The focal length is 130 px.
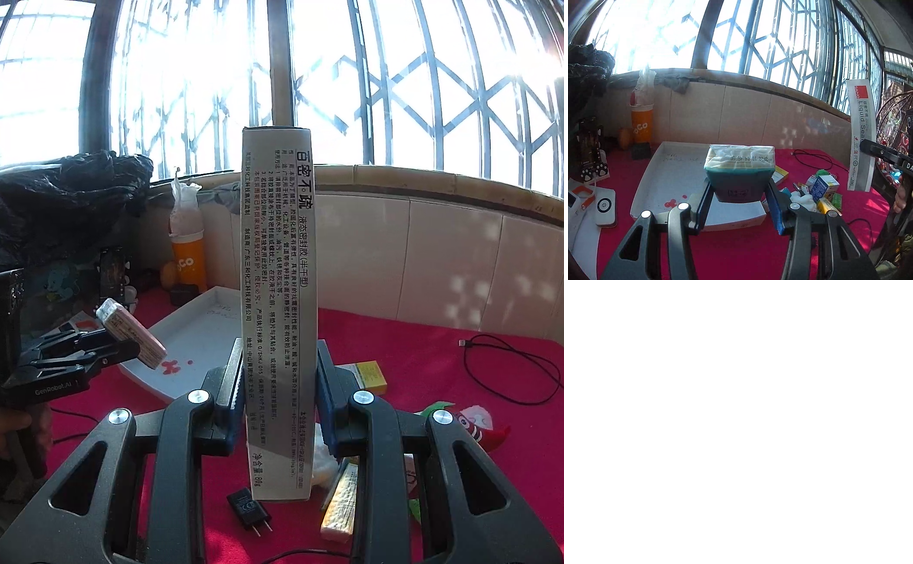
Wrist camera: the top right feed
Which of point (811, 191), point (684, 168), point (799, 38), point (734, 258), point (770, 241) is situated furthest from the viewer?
point (799, 38)

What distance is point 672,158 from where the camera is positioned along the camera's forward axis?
39.4 centimetres

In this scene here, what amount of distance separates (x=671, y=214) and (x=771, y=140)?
1.927 ft

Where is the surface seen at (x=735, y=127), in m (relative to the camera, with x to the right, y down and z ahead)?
(-0.014, -0.076, 0.536)

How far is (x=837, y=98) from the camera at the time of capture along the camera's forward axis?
870mm

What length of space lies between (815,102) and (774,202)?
0.78 m

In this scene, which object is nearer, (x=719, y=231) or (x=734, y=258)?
(x=734, y=258)

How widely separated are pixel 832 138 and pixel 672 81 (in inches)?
39.51

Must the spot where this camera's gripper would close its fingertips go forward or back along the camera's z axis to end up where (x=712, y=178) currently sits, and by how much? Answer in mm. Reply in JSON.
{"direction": "back", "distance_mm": 35}

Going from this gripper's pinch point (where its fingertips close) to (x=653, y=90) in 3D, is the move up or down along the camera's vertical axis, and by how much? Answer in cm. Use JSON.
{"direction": "up", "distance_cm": 20.9}

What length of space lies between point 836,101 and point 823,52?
426mm

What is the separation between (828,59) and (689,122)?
1048 mm

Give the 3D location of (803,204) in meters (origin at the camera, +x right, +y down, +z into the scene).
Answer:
(0.140, 0.130, 0.245)

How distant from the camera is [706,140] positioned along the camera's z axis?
523mm

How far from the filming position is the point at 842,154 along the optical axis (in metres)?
0.94

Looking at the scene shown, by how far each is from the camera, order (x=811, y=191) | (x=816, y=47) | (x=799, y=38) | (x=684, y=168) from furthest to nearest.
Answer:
(x=816, y=47), (x=799, y=38), (x=684, y=168), (x=811, y=191)

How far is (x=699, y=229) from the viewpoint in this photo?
6.7 centimetres

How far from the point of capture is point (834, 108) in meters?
0.74

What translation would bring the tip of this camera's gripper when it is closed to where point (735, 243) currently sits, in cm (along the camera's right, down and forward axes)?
(-0.6, 14.2, 6.2)

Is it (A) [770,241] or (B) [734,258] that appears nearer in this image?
(B) [734,258]

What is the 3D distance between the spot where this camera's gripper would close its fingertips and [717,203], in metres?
0.18

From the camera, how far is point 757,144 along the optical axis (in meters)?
0.60

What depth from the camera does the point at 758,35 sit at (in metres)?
0.58

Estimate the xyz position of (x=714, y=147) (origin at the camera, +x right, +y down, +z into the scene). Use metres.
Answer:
(-0.019, 0.001, 0.101)

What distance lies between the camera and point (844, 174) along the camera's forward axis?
0.48 meters

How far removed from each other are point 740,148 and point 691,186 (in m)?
0.26

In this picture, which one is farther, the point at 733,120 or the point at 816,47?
the point at 816,47
